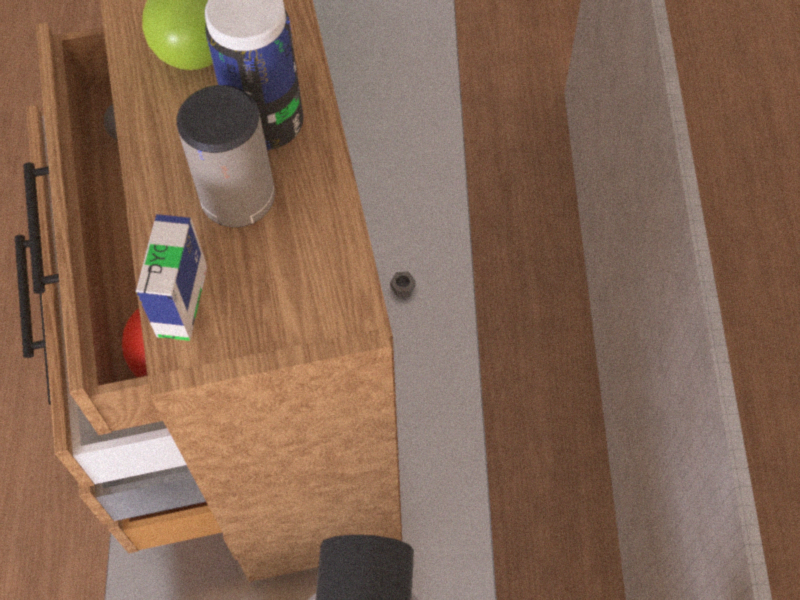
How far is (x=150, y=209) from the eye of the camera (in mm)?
1020

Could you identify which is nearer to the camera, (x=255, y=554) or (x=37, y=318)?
(x=255, y=554)

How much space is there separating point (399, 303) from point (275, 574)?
0.426 m

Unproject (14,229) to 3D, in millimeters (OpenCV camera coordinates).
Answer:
(-833, -152, 2496)

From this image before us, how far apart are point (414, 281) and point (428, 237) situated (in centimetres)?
8.8

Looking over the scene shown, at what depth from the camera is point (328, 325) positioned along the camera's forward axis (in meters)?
0.965

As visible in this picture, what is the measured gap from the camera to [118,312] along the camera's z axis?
110.6 centimetres

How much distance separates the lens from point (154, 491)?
3.970ft

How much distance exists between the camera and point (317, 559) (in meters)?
1.464

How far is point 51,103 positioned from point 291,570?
68.5 centimetres

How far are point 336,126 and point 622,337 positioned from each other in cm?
112.0

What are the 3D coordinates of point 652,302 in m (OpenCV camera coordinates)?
(0.395, 0.004, 1.805)

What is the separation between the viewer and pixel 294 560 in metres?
1.446

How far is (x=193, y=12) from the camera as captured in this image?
102.8 centimetres

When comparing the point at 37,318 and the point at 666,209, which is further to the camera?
the point at 37,318

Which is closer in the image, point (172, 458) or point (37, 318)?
point (172, 458)

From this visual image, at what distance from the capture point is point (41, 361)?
92.51 inches
